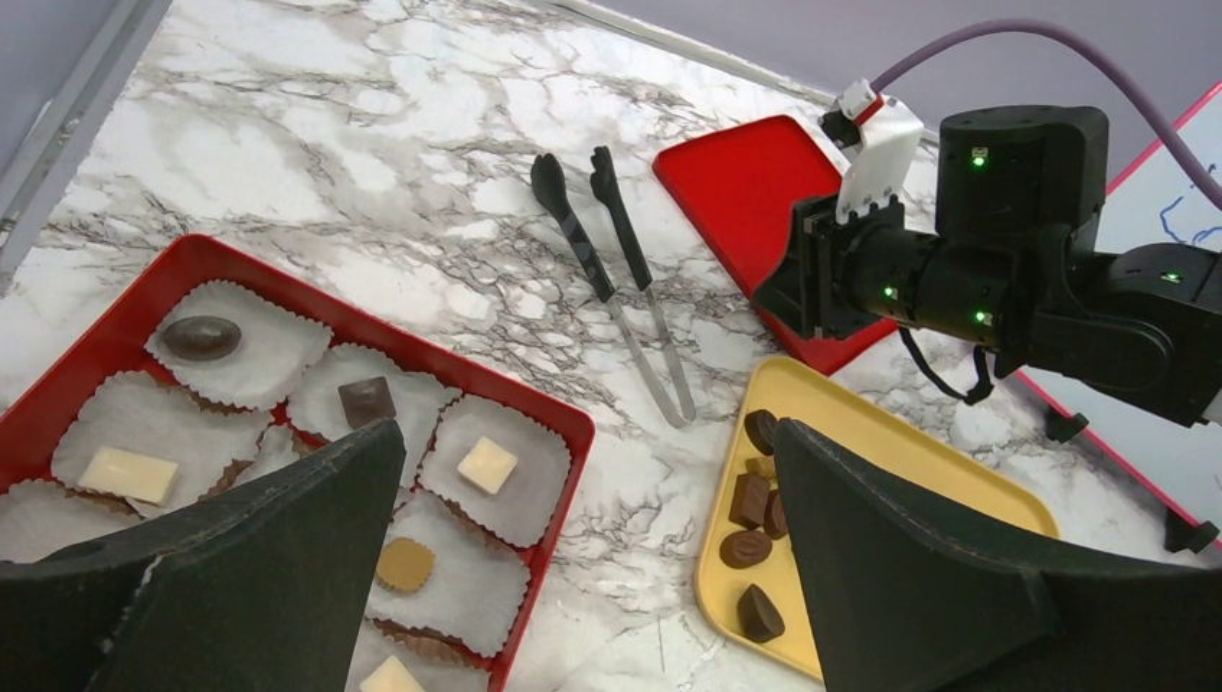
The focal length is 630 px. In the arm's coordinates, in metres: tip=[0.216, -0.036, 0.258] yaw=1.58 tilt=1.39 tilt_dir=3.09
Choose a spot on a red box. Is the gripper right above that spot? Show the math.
Red box: at (196, 260)
Spot straight below the gripper: (454, 587)
Error right in the picture ≈ -0.164 m
Error up in the picture ≈ 0.157 m
Picture right, in the arm's axes = (cos(yaw), sin(yaw)) = (cos(1.58), sin(1.58)) = (-0.009, 1.000)
Picture up, in the arm's axes = (-sin(yaw), cos(yaw)) = (-1.000, -0.009)
Move = error right × picture right + error up × picture up = -0.164 × (-0.009, 1.000) + 0.157 × (-1.000, -0.009) = (-0.156, -0.165) m
Target = tip + move = (0.216, -0.036) + (-0.156, -0.165) = (0.060, -0.201) m
Distance to move = √((-0.156)² + (-0.165)²) = 0.227 m
Lined up (within 0.02 m)? 0.227 ≥ 0.02, so no
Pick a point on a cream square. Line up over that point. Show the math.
Cream square: at (490, 462)
Spot straight below the gripper: (454, 587)
Error right in the picture ≈ 0.012 m
Error up in the picture ≈ 0.070 m
Picture right, in the arm's axes = (cos(yaw), sin(yaw)) = (cos(1.58), sin(1.58)) = (-0.009, 1.000)
Picture up, in the arm's axes = (-sin(yaw), cos(yaw)) = (-1.000, -0.009)
Move = error right × picture right + error up × picture up = 0.012 × (-0.009, 1.000) + 0.070 × (-1.000, -0.009) = (-0.070, 0.011) m
Target = tip + move = (0.216, -0.036) + (-0.070, 0.011) = (0.146, -0.025) m
Distance to move = √((-0.070)² + 0.011²) = 0.071 m
Lined up before moving (within 0.02 m)? 0.071 ≥ 0.02, so no
